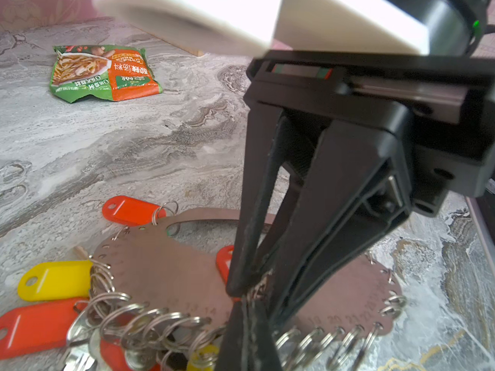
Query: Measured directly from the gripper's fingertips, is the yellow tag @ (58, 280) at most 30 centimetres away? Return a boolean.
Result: True
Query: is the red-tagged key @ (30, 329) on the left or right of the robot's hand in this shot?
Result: Left.
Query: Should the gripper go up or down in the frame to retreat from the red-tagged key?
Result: Up.
